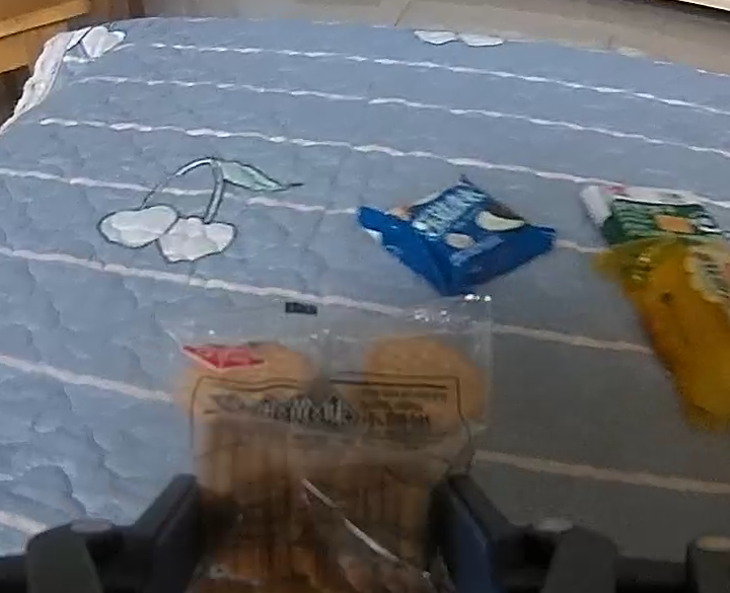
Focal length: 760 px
Q1. closer one? point [338, 95] / point [76, 247]
Tell me briefly.
A1. Point [76, 247], I think.

Q2. Now find how far the blue quilted table near [26, 316] is from point [473, 23]. Tell me briefly.
A2. Looks like 197 cm.

Q3. camera to point [200, 256] distance pls
Tell me briefly.
A3. Approximately 31 cm.

